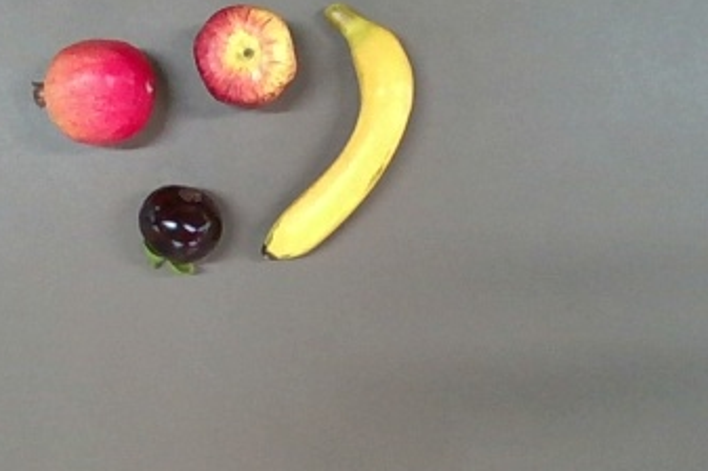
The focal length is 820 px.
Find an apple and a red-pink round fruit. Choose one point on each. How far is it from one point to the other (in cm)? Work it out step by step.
Apple: at (242, 47), depth ≈ 55.4 cm
Red-pink round fruit: at (97, 89), depth ≈ 56.0 cm
Difference in the image plane ≈ 10.3 cm
Depth difference = 56.0 − 55.4 = 0.6 cm
Total distance = √(difference in the image plane² + depth difference²) = √(10.3² + 0.6²) = 10.3 cm
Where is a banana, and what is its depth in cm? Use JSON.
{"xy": [339, 190], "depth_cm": 59.2}
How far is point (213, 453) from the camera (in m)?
0.667
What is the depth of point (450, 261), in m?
0.630
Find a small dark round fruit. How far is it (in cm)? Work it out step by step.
Position in the image: (181, 217)
Edges: (139, 228), (221, 228)
Size in pixels = 221 − 139 = 82 px
Real size ≈ 6.0 cm
Distance from the camera = focal length × real size / size in pixels = 820 × 6.0 / 82 = 60.0 cm
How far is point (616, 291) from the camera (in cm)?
62.4
